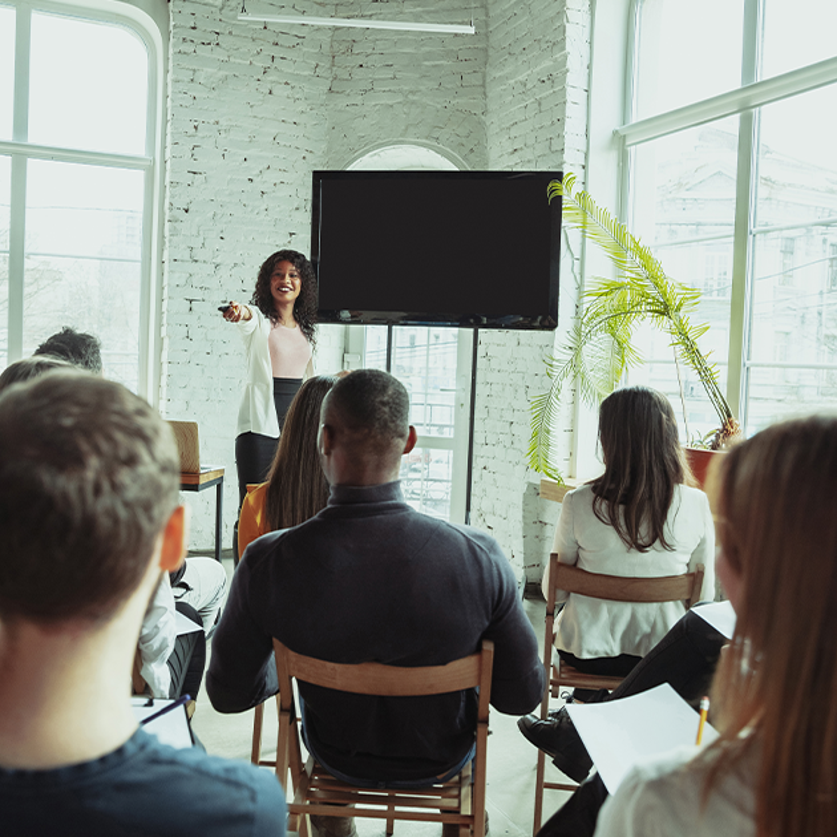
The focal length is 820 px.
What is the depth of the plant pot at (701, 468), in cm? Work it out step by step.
Edge pixels: (701, 448), (701, 489)
Physical size ≈ 16.2 cm
Apparent size = 489 - 448 = 41 px
Distance = focal length · physical size / apparent size = 820 · 16.2 / 41 = 324.0 cm
